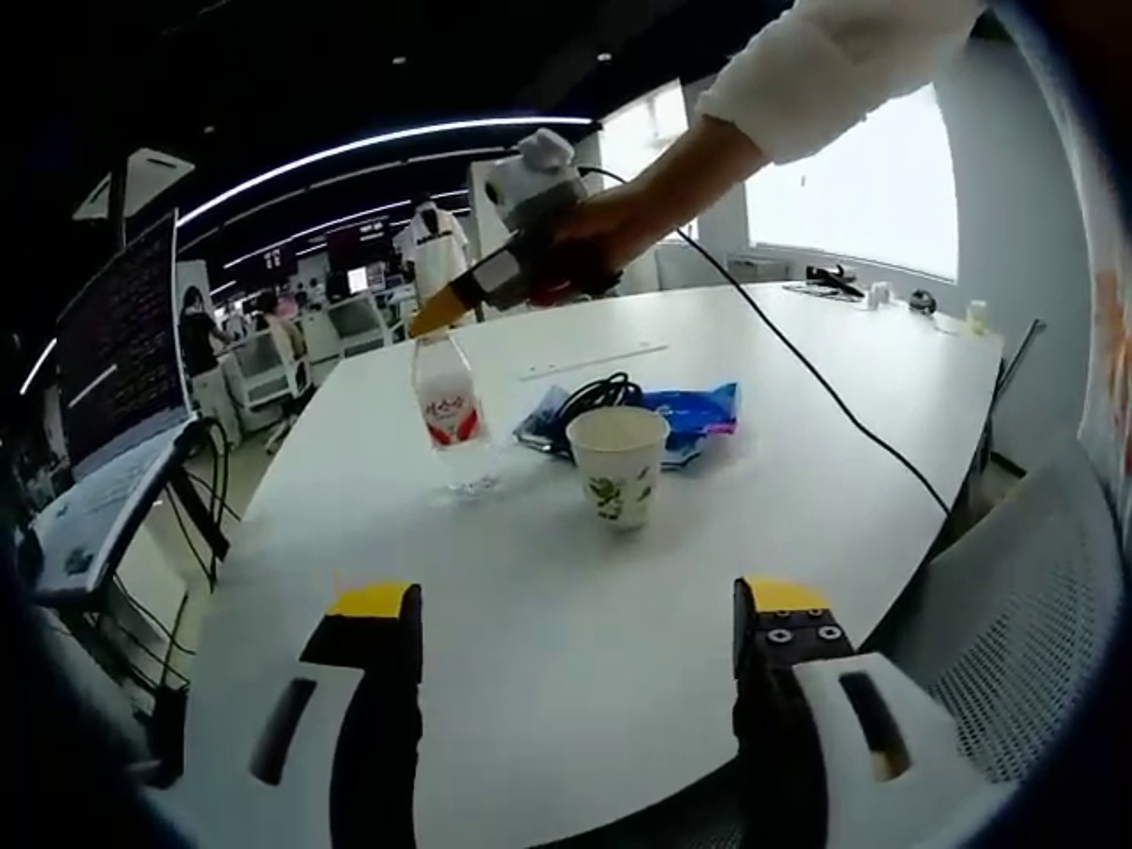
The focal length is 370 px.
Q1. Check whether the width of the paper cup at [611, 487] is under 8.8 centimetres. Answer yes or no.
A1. yes

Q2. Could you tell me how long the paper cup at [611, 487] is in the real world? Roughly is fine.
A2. 9 centimetres

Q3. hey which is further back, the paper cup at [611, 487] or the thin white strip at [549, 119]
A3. the thin white strip

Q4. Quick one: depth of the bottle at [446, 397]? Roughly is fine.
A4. 29 centimetres

